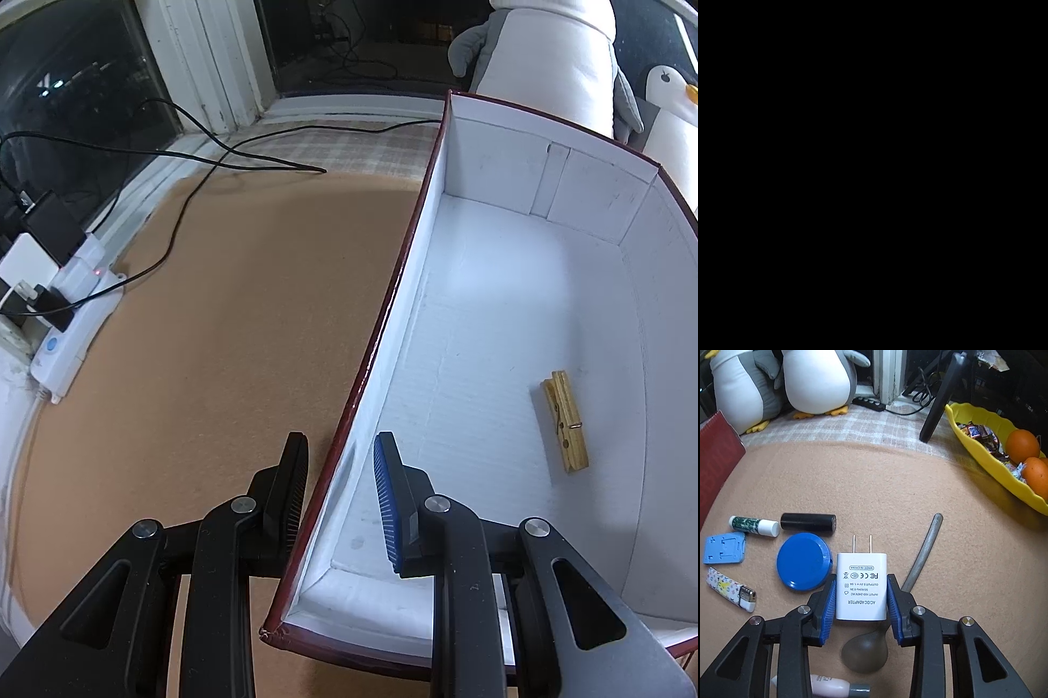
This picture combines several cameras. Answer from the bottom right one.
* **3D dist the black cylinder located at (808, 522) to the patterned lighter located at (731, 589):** 11 centimeters
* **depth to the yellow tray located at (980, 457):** 16 centimeters
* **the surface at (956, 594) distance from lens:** 13 centimeters
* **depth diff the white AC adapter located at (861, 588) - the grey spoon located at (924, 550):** -4 centimeters
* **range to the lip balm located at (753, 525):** 13 centimeters
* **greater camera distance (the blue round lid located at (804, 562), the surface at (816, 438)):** the surface at (816, 438)
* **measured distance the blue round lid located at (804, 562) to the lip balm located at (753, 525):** 7 centimeters
